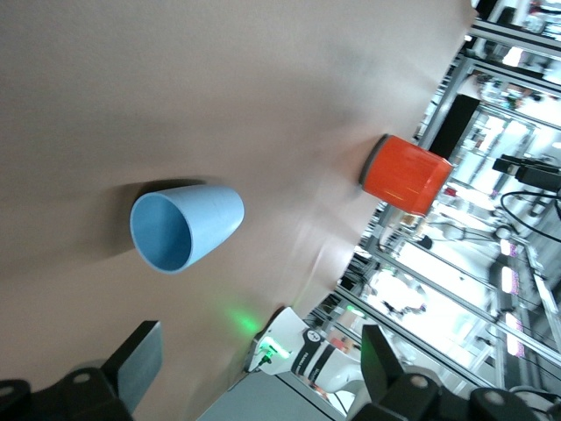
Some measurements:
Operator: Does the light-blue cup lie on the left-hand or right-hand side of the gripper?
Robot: left
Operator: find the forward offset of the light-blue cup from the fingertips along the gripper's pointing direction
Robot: 151 millimeters
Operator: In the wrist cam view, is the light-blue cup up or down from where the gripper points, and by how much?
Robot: up 43 millimeters
